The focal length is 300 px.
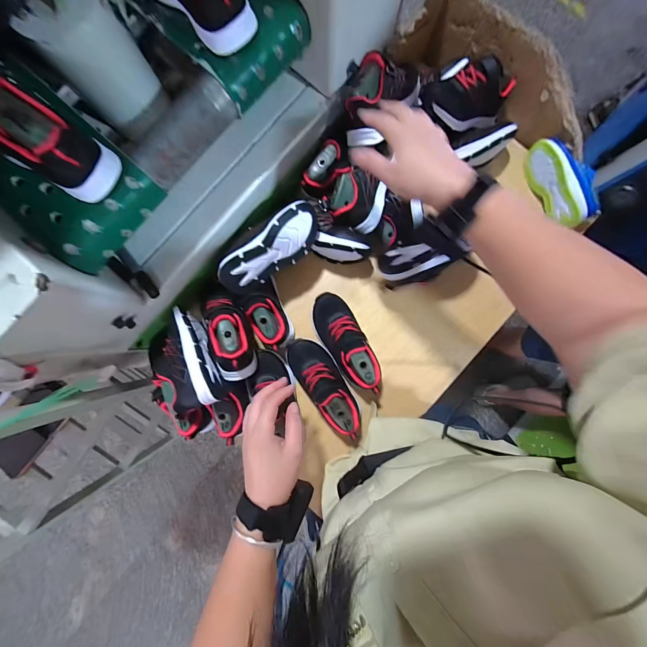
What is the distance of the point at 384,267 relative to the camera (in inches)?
20.28

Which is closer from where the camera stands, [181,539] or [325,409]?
[325,409]

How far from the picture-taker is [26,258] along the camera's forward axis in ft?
0.993

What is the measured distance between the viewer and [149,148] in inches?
14.07

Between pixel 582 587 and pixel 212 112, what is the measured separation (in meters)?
0.515

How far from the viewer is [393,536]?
22.2 cm

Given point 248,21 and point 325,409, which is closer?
point 248,21

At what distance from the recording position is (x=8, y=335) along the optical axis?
305 mm

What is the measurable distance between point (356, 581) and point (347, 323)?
0.363 m

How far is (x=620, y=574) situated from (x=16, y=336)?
0.503m

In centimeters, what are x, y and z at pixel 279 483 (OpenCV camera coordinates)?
(-5.2, 18.8, 35.4)

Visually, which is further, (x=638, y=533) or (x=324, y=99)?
(x=324, y=99)

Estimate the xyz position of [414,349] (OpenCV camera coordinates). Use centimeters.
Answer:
(17.9, 5.2, 59.5)

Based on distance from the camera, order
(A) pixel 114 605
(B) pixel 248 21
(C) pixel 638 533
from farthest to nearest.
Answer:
1. (A) pixel 114 605
2. (B) pixel 248 21
3. (C) pixel 638 533

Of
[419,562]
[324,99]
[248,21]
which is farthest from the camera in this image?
[324,99]

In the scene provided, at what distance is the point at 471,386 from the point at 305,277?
1092 millimetres

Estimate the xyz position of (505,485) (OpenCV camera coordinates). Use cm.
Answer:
(12.4, 11.0, 20.5)

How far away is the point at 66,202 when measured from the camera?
0.350 metres

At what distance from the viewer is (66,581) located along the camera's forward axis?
1.358 metres

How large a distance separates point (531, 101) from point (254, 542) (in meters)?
0.817

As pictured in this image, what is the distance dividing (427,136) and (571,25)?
6.136 ft

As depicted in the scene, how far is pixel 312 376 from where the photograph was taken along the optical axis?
1.721 ft

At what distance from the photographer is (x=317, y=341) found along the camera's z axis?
566mm
